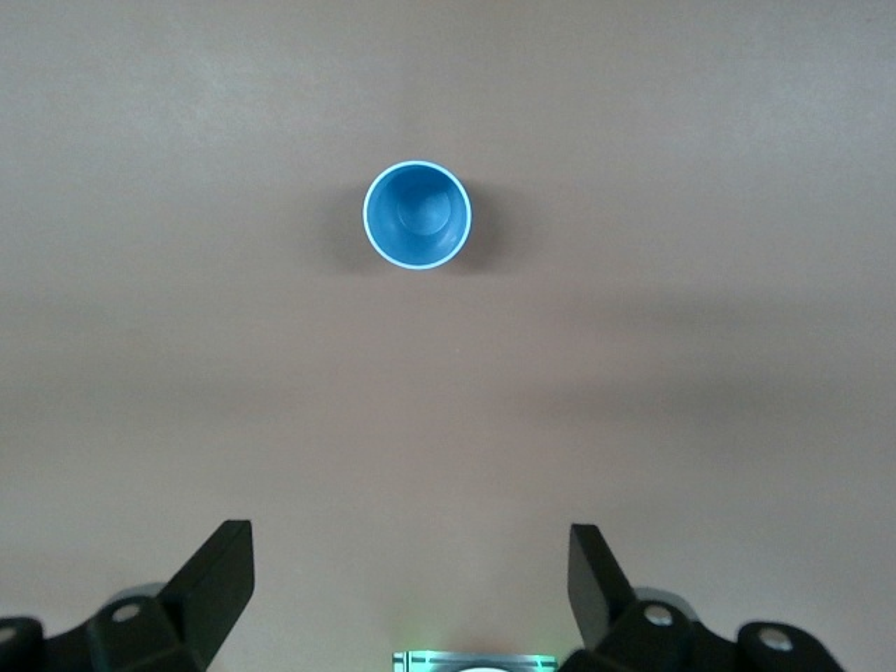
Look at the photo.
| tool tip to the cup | 14.7 inches |
